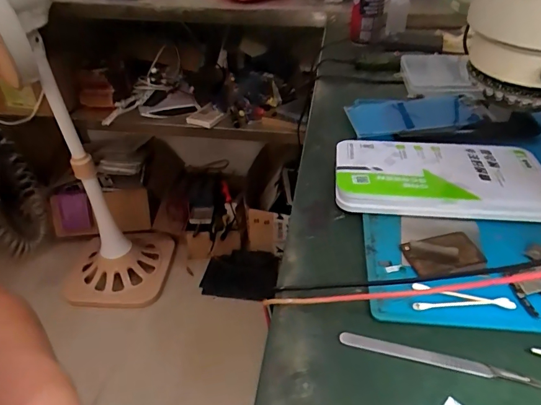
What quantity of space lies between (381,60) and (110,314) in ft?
3.359

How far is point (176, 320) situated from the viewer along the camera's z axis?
1226mm

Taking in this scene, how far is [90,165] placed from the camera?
1.080 m

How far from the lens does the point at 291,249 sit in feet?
1.149

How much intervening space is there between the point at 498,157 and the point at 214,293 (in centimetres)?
98.8

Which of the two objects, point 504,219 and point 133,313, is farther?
point 133,313

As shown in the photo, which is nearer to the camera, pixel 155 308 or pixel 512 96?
pixel 512 96

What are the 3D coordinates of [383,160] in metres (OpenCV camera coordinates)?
(0.112, -0.042, 0.411)

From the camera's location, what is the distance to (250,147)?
4.993ft

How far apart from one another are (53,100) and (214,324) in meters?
0.714

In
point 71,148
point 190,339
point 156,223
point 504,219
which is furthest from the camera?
point 156,223

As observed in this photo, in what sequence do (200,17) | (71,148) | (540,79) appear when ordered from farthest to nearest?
(71,148) > (200,17) > (540,79)

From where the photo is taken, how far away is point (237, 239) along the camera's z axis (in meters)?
1.337

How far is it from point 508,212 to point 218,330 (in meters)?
0.995

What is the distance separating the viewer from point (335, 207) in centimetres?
39.4

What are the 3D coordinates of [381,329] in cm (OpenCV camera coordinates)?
(7.8, 9.0, 29.4)

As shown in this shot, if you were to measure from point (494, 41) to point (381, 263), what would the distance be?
18.3 cm

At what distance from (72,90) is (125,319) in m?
0.646

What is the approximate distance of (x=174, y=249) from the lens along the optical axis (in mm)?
1385

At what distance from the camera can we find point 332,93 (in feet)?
1.941

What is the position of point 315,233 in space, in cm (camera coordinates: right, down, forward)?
(4.0, 2.7, 36.9)

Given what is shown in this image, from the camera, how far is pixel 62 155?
3.753ft
